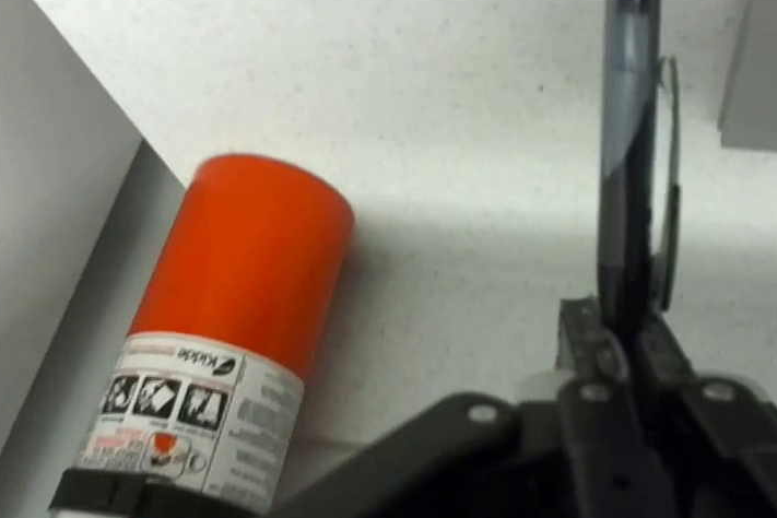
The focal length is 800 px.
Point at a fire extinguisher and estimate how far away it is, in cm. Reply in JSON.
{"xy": [172, 477], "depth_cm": 30.6}
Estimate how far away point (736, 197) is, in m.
0.331
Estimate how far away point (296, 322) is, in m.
0.362
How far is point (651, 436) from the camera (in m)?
0.136
